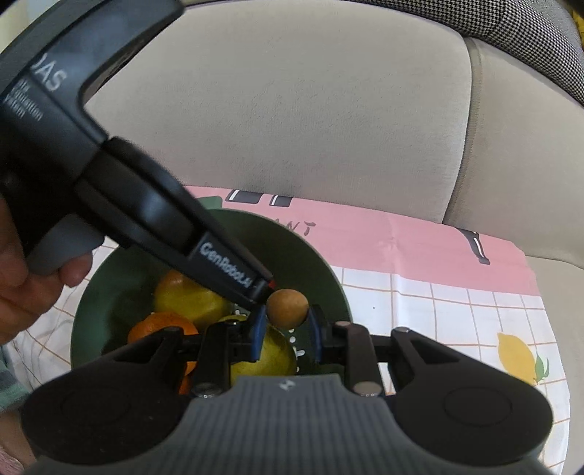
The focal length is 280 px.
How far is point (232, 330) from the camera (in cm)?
9.5
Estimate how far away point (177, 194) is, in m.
0.07
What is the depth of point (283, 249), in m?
0.20
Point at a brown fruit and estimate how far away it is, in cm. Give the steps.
Pixel: (287, 306)
Opposite edges: (281, 328), (291, 289)
Size in the image = √((291 − 281)² + (328 − 289)²) = 40 px
Real size ≈ 2.1 cm
Depth = focal length × real size ÷ size in the image = 280 × 2.1 ÷ 40 = 14.7 cm
